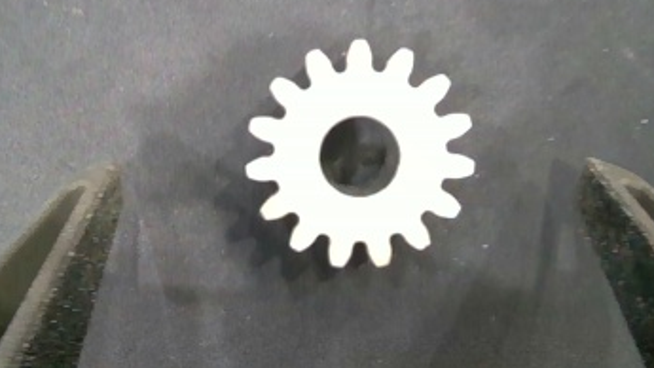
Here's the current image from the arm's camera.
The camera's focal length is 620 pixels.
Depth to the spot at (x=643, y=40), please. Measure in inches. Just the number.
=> 5.4
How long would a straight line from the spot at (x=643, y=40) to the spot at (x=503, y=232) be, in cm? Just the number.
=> 5.1
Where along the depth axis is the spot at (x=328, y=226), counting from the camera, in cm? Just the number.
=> 11.7
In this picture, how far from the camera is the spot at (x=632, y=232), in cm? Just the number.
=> 10.6
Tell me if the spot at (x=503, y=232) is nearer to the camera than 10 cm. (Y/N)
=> N.
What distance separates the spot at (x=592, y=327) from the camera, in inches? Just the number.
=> 5.7
